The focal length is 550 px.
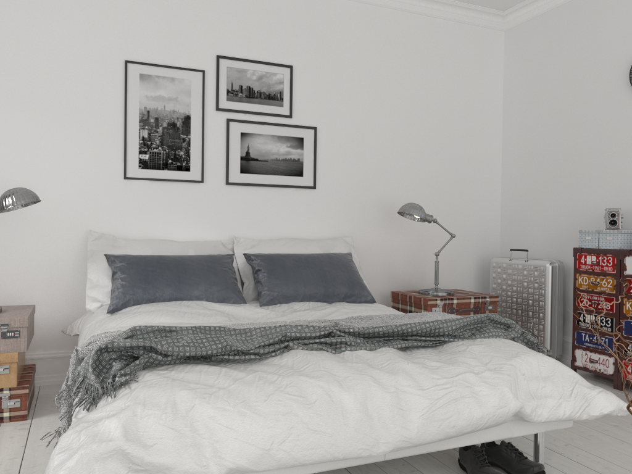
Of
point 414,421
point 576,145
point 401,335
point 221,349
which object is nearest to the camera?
point 414,421

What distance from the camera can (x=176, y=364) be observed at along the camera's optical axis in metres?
2.06

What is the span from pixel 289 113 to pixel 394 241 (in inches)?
54.2

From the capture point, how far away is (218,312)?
312 centimetres

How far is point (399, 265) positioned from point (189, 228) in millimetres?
1787

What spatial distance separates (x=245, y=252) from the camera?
3872mm

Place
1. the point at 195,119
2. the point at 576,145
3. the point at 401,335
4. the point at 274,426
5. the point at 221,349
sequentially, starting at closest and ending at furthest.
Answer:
the point at 274,426 → the point at 221,349 → the point at 401,335 → the point at 195,119 → the point at 576,145

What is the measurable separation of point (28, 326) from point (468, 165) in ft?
12.1

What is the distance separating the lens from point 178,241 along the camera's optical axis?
3910 mm

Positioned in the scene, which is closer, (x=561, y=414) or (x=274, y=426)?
(x=274, y=426)

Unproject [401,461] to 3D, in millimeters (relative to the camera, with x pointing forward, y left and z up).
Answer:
(2466, -385, -1011)

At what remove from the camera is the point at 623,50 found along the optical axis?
12.9 ft

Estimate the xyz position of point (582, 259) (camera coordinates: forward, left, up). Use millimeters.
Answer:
(3911, -1903, -161)

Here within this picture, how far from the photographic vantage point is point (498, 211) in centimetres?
506

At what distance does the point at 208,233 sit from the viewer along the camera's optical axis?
3.99m

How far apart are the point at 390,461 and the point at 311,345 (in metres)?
0.68

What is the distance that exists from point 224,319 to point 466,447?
1.39m

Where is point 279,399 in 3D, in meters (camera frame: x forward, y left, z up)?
(1.81, 0.12, -0.54)

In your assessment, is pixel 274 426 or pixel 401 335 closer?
pixel 274 426

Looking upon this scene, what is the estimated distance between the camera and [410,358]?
226cm

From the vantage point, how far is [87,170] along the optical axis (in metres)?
3.66

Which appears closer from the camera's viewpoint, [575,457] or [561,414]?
[561,414]

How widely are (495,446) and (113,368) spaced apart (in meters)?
1.68
